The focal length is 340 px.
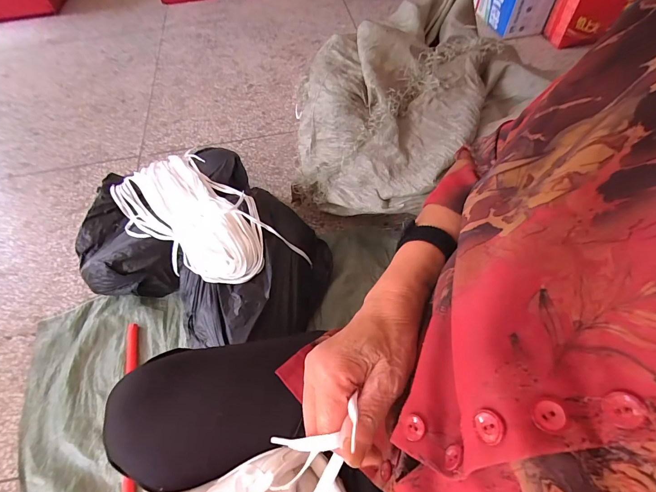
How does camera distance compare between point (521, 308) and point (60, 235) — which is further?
point (60, 235)

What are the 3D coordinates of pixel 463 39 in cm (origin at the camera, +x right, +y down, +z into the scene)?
(33.3, -50.7, 84.8)

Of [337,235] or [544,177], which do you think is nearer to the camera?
[544,177]

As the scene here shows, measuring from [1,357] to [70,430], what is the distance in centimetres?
30.5

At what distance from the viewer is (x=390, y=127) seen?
0.775m

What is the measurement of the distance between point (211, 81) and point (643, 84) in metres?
1.662

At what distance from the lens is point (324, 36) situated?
1.750 m

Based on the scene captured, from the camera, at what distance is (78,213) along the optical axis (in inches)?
43.84

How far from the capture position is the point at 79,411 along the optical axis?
767 mm

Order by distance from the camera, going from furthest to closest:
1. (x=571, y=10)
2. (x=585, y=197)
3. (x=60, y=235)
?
(x=571, y=10) > (x=60, y=235) > (x=585, y=197)

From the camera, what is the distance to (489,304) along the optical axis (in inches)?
6.29

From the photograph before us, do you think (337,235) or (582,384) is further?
(337,235)

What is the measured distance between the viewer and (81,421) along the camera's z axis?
75.6 centimetres

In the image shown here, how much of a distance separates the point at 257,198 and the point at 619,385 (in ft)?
2.478

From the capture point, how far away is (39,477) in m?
0.697

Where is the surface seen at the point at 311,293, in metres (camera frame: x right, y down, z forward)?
(-0.041, 0.116, 0.826)

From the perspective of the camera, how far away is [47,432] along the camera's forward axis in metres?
0.747

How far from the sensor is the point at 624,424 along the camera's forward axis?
0.410 feet

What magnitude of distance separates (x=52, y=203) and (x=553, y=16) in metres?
2.042

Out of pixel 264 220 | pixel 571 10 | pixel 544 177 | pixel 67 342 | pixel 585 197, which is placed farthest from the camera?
pixel 571 10

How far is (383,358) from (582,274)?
0.434ft

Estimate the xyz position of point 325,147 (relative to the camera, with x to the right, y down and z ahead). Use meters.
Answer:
(-0.006, -0.249, 0.866)

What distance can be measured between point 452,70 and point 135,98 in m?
1.320
